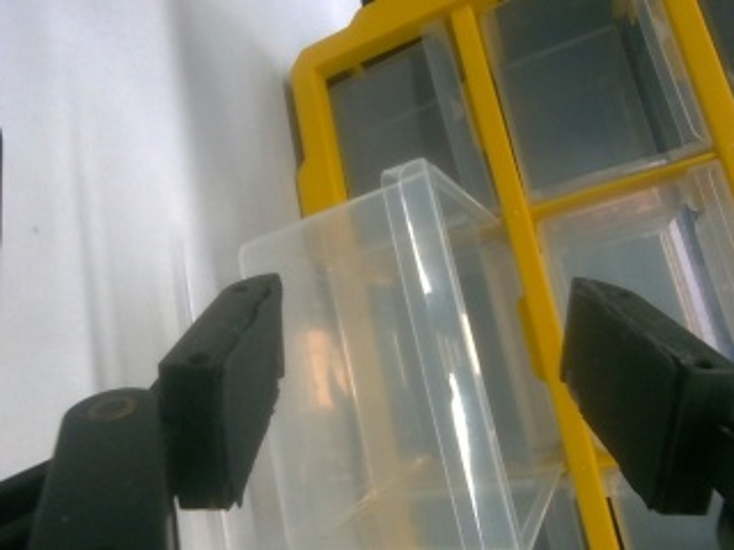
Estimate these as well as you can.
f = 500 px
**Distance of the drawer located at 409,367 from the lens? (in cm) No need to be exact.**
15 cm.

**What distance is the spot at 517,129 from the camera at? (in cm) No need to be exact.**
26 cm.

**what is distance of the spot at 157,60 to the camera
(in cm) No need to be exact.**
21 cm.

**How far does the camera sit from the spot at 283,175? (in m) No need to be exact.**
0.28 m.

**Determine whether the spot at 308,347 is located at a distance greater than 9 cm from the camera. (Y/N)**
Y.

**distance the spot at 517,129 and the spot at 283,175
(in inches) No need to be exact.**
5 in.

